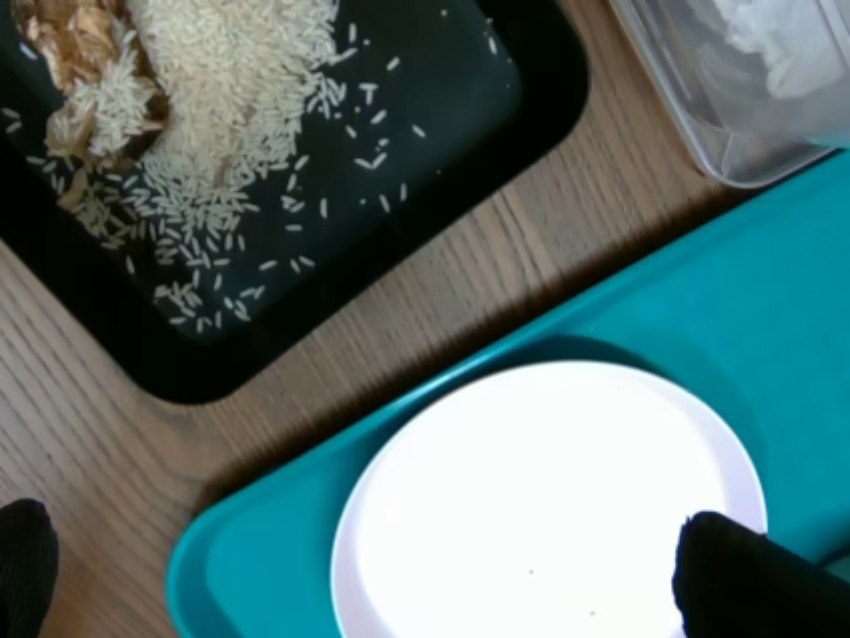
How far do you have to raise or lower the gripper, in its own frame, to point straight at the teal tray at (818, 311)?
The up/down move of the end effector in its own frame that lines it up with the teal tray at (818, 311) is 0.050 m down.
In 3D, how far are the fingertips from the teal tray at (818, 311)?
The Euclidean distance from the gripper fingertips to the teal tray is 0.265 m.
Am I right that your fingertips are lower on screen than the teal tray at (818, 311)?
Yes.
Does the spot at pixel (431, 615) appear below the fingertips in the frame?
Yes.
